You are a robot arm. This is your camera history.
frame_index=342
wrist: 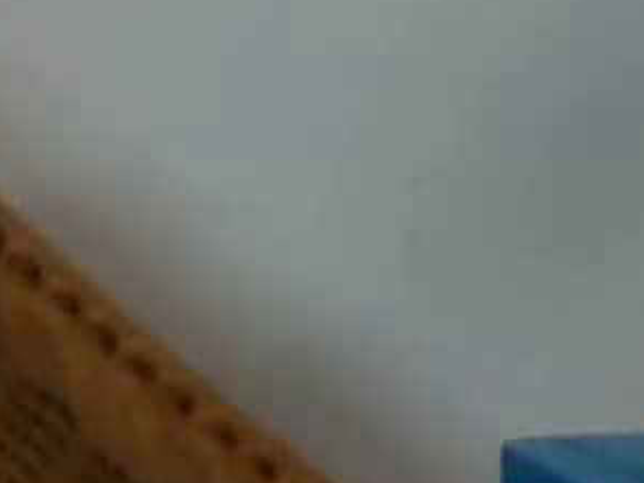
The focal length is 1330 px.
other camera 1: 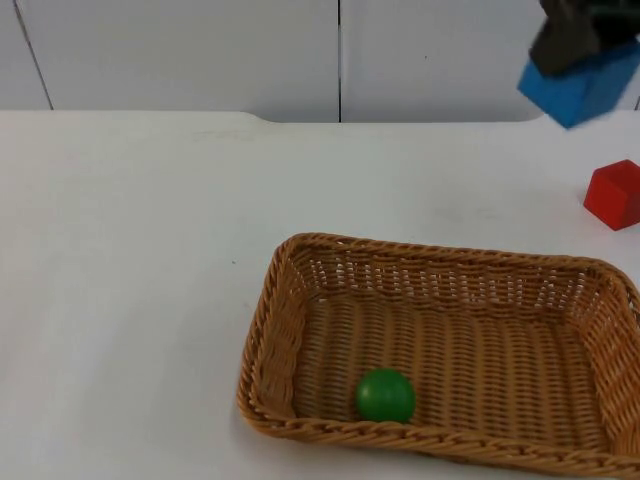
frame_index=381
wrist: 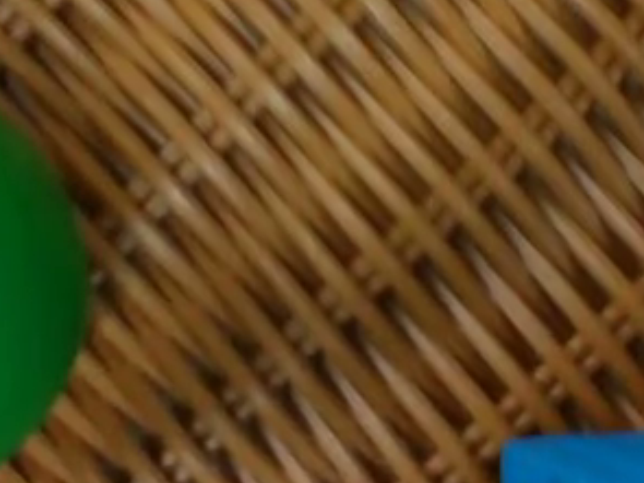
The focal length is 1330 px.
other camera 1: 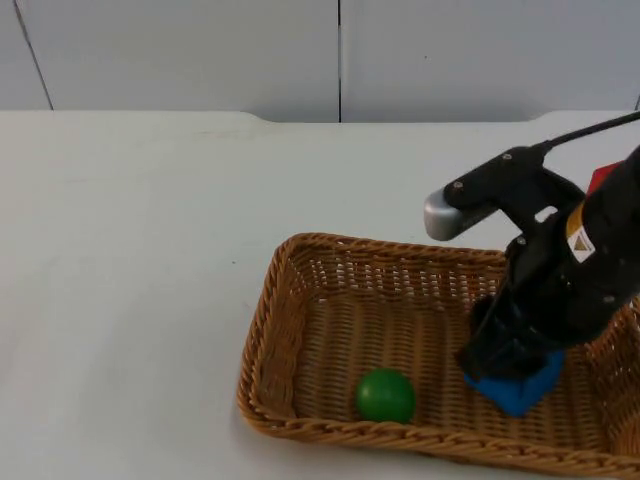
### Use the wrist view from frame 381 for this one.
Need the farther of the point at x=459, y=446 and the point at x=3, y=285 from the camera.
It's the point at x=459, y=446.

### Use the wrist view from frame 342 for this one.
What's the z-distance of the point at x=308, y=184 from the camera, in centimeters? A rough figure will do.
I'd say 38 centimetres.

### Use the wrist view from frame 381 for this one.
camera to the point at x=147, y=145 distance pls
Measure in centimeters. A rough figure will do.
It's 16 centimetres away.

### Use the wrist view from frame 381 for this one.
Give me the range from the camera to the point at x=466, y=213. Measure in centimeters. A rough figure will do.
Roughly 16 centimetres from the viewpoint.

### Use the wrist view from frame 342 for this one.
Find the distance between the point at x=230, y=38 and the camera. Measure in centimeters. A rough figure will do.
Maybe 40 centimetres.

